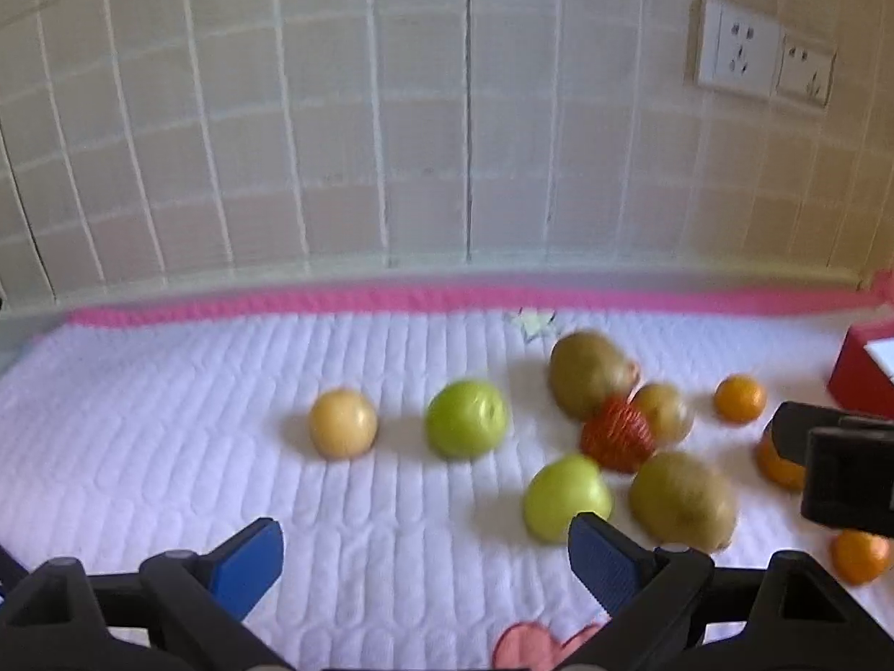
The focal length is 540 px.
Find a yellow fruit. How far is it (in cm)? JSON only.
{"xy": [342, 424], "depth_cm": 32.0}
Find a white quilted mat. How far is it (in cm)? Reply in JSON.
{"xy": [135, 466], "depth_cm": 30.2}
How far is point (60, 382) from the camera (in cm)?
35.3
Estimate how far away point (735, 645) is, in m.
0.06
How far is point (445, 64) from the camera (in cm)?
36.9
